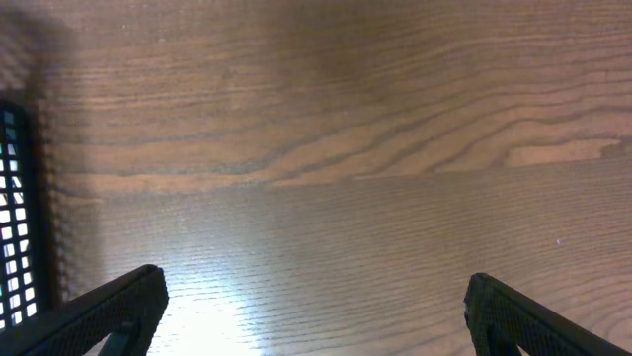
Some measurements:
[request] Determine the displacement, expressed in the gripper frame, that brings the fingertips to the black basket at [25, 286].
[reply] Left by 220 millimeters / down by 106 millimeters / forward by 112 millimeters
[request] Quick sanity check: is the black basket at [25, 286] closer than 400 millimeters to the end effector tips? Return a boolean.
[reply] True
